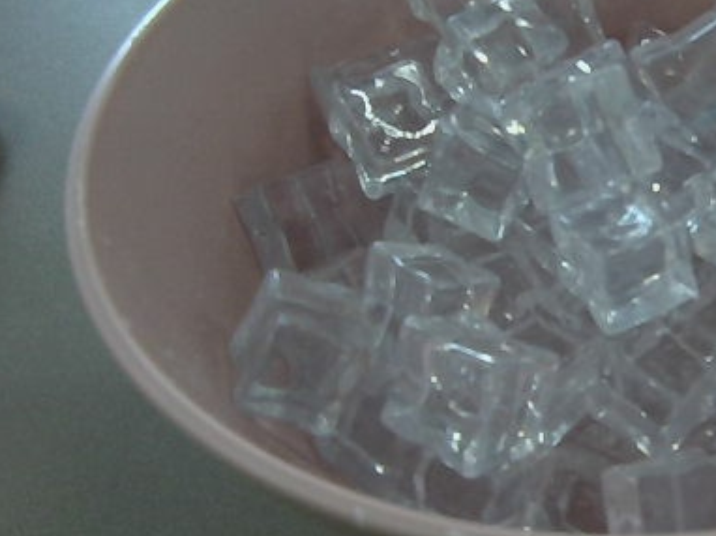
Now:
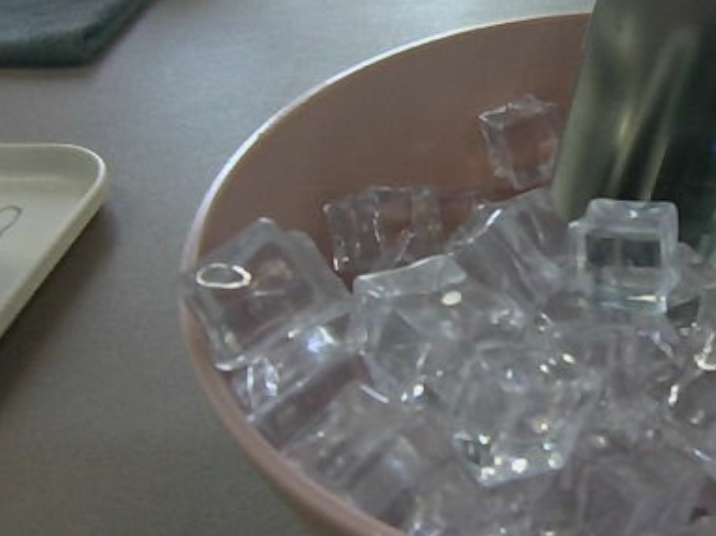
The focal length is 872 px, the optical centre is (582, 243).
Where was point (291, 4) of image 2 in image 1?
out of view
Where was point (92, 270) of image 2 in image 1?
out of view
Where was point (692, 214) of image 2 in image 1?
moved
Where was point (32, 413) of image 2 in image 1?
out of view
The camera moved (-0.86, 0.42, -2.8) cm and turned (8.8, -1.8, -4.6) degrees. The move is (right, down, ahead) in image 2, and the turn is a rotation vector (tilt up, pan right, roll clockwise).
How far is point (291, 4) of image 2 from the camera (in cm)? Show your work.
Match in image 1: out of view, so can't triangulate
Estimated depth ≈ 51.3 cm
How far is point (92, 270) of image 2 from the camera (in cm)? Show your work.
Match in image 1: out of view, so can't triangulate
Estimated depth ≈ 32.5 cm
